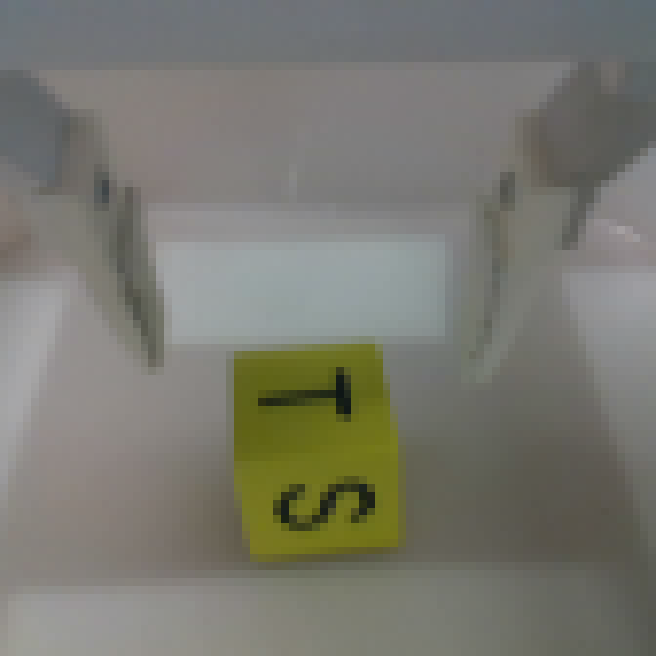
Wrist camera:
**I'd like the distance from the camera to pixel 402,339.
(A) 24.0 centimetres
(B) 11.8 centimetres**
A

**What's the distance to pixel 89,339 from the camera position?
(A) 24.2 centimetres
(B) 4.9 centimetres
(C) 8.4 centimetres
(D) 14.2 centimetres**
A

**Let me check the distance from pixel 160,480 to pixel 613,238.
(A) 5.9 centimetres
(B) 3.5 centimetres
(C) 16.3 centimetres
(D) 9.8 centimetres**
C

**Do you think pixel 347,628 or pixel 613,238 is closer to the camera?
(A) pixel 613,238
(B) pixel 347,628**
B

**camera to pixel 308,183 distance pls
(A) 108.2 centimetres
(B) 27.8 centimetres
(C) 54.9 centimetres**
B

**What's the distance to pixel 160,480 from the camera position?
(A) 39.1 centimetres
(B) 5.8 centimetres
(C) 10.9 centimetres
(D) 20.6 centimetres**
D

**Can you estimate how far pixel 308,183 is from pixel 394,206?
(A) 3.0 centimetres
(B) 4.7 centimetres
(C) 7.2 centimetres
(D) 11.1 centimetres**
A

